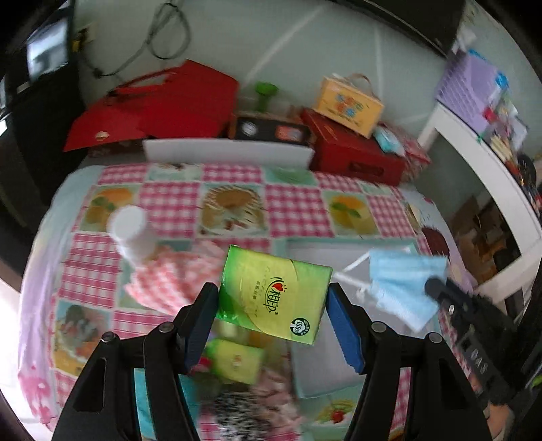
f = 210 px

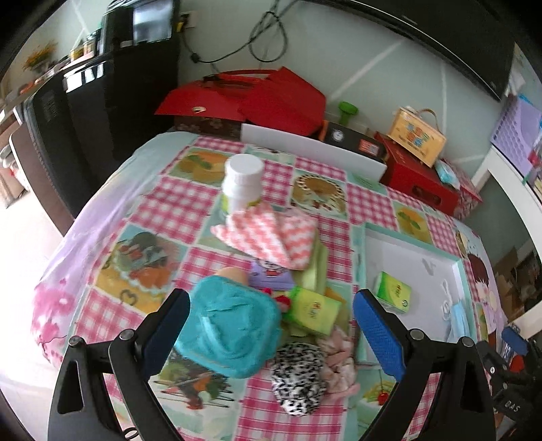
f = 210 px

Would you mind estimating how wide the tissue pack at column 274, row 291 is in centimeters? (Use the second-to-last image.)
about 6.1 cm
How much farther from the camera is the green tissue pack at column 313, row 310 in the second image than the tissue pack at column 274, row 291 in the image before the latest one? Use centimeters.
11.3 cm
